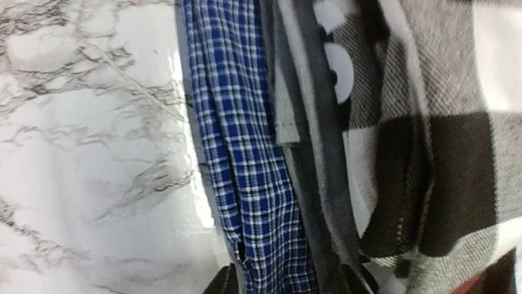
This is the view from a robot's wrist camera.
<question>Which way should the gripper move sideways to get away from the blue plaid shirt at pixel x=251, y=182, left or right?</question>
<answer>Right.</answer>
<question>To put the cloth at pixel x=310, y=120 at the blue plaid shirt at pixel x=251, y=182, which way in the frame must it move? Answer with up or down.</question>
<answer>Down.</answer>
